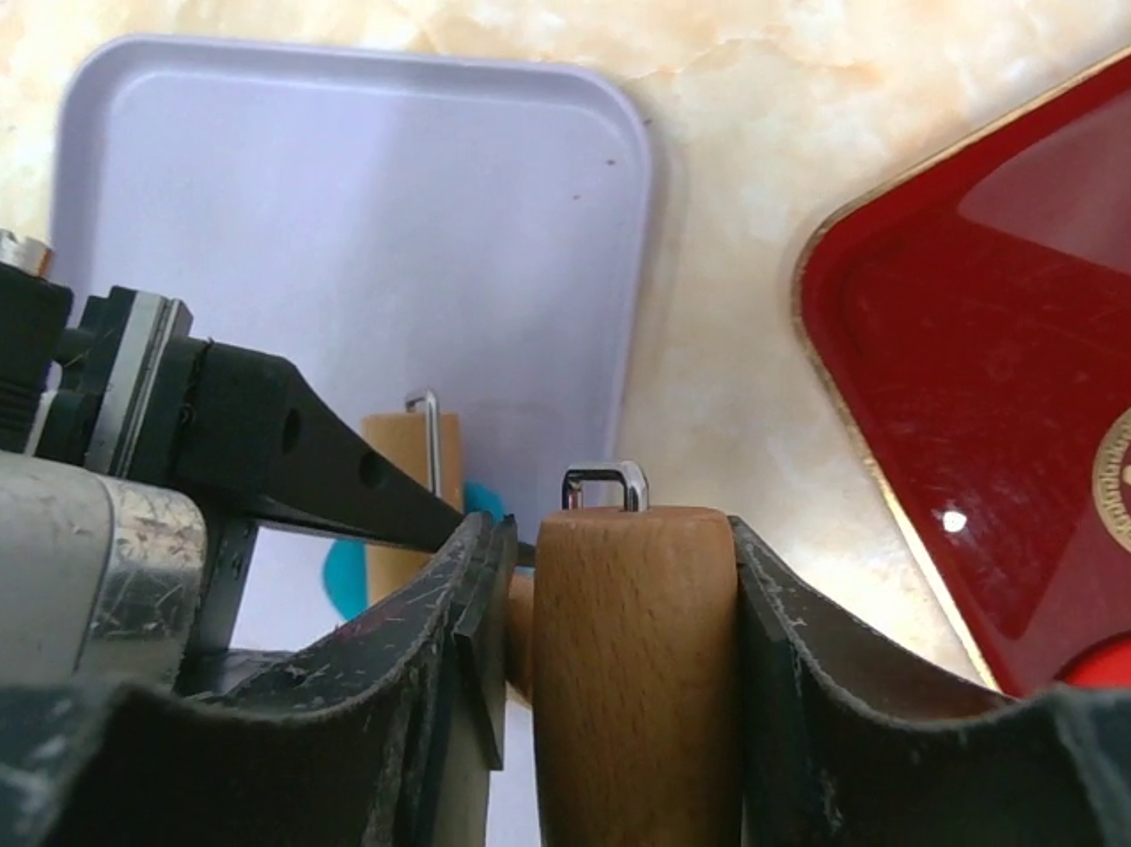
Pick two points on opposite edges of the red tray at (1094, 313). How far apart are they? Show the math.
True size ≈ 17.1 cm
Edges: (1094, 71), (1094, 645)
Size in pixels = 645 − 71 = 574 px
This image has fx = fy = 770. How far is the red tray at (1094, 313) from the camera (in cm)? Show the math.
Depth = focal length × true size / size in pixels = 770 × 17.1 / 574 = 22.9 cm
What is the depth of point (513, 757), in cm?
26.8
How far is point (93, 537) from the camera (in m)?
0.062
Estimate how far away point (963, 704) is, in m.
0.066
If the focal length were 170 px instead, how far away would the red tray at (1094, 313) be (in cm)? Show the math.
Depth = focal length × true size / size in pixels = 170 × 17.1 / 574 = 5.1 cm
